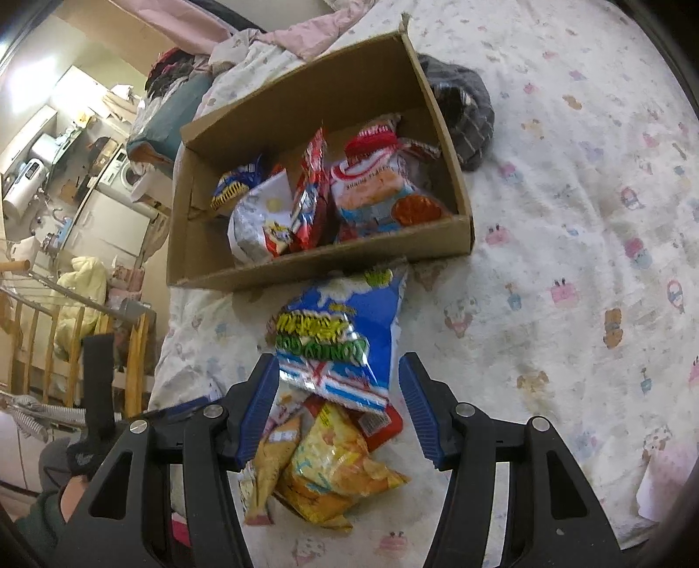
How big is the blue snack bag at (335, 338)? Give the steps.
True size ≈ 8.2 cm
Edge pixels: (327, 398), (344, 276)
Apparent size = √((344 - 327)² + (398 - 276)²) = 123 px
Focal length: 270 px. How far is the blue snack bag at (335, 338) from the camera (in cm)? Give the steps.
Depth = focal length · true size / apparent size = 270 · 8.2 / 123 = 18.0 cm
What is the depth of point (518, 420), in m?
0.129
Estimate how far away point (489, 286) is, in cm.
17.3
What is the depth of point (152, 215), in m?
2.214
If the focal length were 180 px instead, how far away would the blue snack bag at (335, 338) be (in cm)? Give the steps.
Depth = focal length · true size / apparent size = 180 · 8.2 / 123 = 12.0 cm
